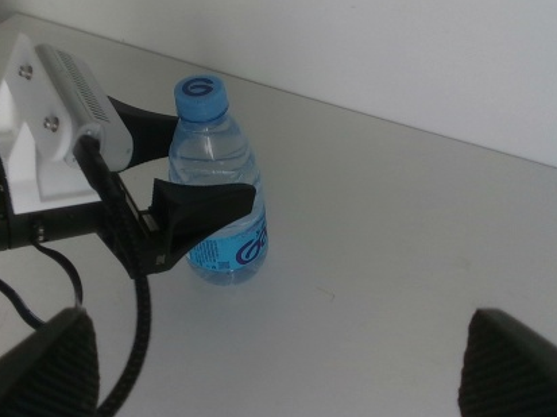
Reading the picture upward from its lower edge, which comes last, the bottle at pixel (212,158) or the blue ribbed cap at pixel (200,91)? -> the blue ribbed cap
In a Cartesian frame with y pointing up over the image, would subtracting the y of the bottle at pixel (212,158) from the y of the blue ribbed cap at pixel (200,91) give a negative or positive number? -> positive
